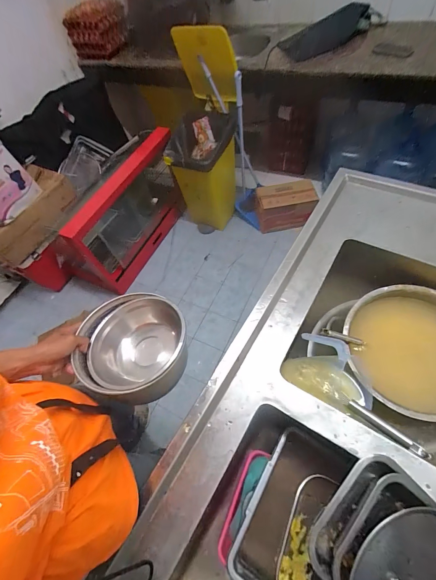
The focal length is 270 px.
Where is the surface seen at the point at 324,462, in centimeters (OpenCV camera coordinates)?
(26.3, 42.8, 65.8)

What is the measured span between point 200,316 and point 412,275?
114.5 centimetres

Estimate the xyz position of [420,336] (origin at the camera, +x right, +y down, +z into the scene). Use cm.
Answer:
(54.5, 12.6, 71.8)

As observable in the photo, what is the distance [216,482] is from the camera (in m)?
0.514

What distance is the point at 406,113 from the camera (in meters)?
1.499

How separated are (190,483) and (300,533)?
0.780 ft

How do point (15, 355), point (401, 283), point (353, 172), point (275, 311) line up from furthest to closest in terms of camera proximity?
point (353, 172), point (401, 283), point (275, 311), point (15, 355)

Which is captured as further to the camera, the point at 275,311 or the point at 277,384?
the point at 275,311

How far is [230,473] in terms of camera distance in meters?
0.763

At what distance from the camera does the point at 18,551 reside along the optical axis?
0.202 metres

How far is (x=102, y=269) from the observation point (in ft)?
5.552

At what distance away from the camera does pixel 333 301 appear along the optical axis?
2.671ft

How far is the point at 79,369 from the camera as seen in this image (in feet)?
1.734

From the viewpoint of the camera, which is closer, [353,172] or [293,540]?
[293,540]

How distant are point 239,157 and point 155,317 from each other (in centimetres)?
195.7

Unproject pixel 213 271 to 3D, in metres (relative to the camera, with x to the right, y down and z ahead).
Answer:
(-0.033, -0.129, 1.857)

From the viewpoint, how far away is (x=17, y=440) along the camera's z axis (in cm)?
30.5

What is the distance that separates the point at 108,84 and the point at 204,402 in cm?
207.0

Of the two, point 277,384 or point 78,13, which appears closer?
point 277,384

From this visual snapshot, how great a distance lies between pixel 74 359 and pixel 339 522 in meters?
0.556

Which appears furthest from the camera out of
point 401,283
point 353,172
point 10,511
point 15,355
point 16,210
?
point 16,210

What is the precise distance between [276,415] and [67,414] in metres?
0.555

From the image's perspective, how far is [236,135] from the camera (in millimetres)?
1997
